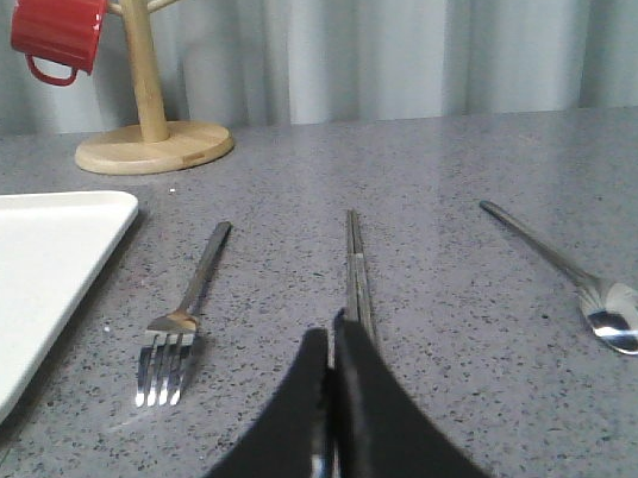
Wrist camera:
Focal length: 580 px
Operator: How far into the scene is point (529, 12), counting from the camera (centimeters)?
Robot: 62.9
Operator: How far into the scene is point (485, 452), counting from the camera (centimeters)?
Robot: 22.2
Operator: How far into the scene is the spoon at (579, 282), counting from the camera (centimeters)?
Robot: 32.6
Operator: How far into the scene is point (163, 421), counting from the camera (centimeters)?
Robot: 24.5
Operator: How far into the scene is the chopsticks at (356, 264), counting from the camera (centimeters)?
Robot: 35.7
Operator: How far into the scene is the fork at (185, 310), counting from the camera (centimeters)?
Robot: 30.3
